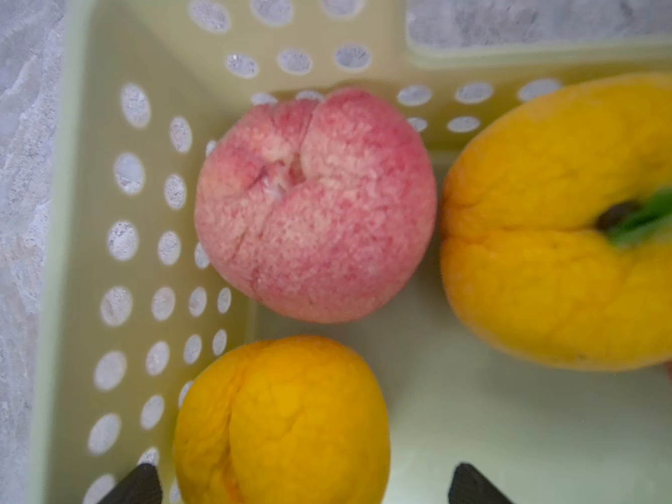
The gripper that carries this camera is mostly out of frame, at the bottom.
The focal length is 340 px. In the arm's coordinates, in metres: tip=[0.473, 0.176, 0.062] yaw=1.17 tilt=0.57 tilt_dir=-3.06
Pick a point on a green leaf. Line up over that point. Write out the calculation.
Green leaf: pixel (658, 210)
Going straight down, the gripper lands at: (309, 483)
Error right in the image ≈ 0.073 m
Error up in the image ≈ 0.064 m
Image right, in the arm's axes = (cos(yaw), sin(yaw)) = (cos(1.17), sin(1.17)) = (0.390, 0.921)
Image up, in the arm's axes = (-sin(yaw), cos(yaw)) = (-0.921, 0.390)
Move = error right * image right + error up * image up = 0.073 * (0.390, 0.921) + 0.064 * (-0.921, 0.390) = (-0.030, 0.092) m
Target = tip + move = (0.473, 0.176) + (-0.030, 0.092) = (0.443, 0.268) m
Length of the move = sqrt((-0.030)^2 + 0.092^2) = 0.097 m
Lined up before moving (within 0.02 m)? 0.097 >= 0.02, so no
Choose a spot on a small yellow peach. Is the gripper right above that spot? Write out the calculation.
Small yellow peach: pixel (283, 459)
Going straight down, the gripper lands at: (309, 483)
Error right in the image ≈ -0.003 m
Error up in the image ≈ 0.012 m
Image right, in the arm's axes = (cos(yaw), sin(yaw)) = (cos(1.17), sin(1.17)) = (0.390, 0.921)
Image up, in the arm's axes = (-sin(yaw), cos(yaw)) = (-0.921, 0.390)
Move = error right * image right + error up * image up = -0.003 * (0.390, 0.921) + 0.012 * (-0.921, 0.390) = (-0.012, 0.002) m
Target = tip + move = (0.473, 0.176) + (-0.012, 0.002) = (0.461, 0.178) m
Length of the move = sqrt((-0.012)^2 + 0.002^2) = 0.012 m
Lined up (within 0.02 m)? 0.012 < 0.02, so yes
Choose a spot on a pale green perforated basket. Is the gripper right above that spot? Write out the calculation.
Pale green perforated basket: pixel (139, 209)
Going straight down, the gripper lands at: (309, 483)
Error right in the image ≈ -0.039 m
Error up in the image ≈ 0.070 m
Image right, in the arm's axes = (cos(yaw), sin(yaw)) = (cos(1.17), sin(1.17)) = (0.390, 0.921)
Image up, in the arm's axes = (-sin(yaw), cos(yaw)) = (-0.921, 0.390)
Move = error right * image right + error up * image up = -0.039 * (0.390, 0.921) + 0.070 * (-0.921, 0.390) = (-0.080, -0.009) m
Target = tip + move = (0.473, 0.176) + (-0.080, -0.009) = (0.393, 0.167) m
Length of the move = sqrt((-0.080)^2 + (-0.009)^2) = 0.081 m
Lined up (within 0.02 m)? 0.081 >= 0.02, so no
